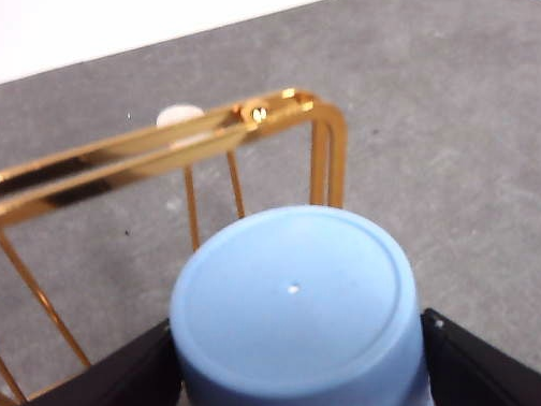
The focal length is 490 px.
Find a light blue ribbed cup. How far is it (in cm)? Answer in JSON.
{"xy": [294, 319], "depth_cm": 9.7}
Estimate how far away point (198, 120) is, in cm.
12.7
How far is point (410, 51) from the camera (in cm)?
54.5
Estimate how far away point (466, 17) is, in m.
0.605
